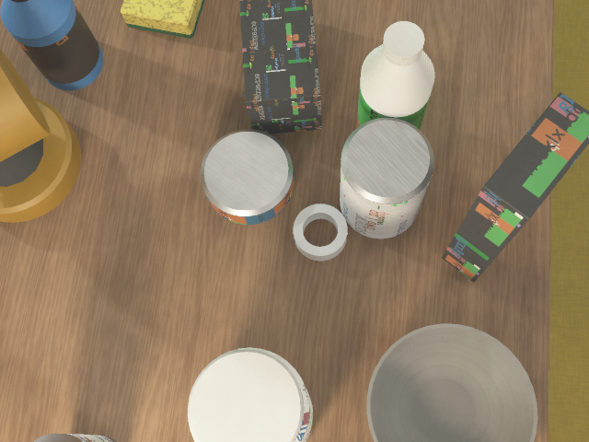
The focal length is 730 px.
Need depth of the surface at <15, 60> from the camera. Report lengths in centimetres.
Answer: 74.6 cm
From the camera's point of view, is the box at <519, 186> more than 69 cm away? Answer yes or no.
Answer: no
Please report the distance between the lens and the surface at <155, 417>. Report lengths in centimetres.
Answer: 63.4 cm
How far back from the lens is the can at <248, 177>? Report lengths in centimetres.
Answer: 65.8 cm
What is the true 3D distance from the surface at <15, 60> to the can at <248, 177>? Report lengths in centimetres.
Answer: 28.8 cm
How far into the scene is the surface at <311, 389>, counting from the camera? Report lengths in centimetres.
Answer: 63.5 cm
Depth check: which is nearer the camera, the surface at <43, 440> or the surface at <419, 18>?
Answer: the surface at <43, 440>
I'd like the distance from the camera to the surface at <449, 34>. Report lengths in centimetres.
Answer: 73.0 cm
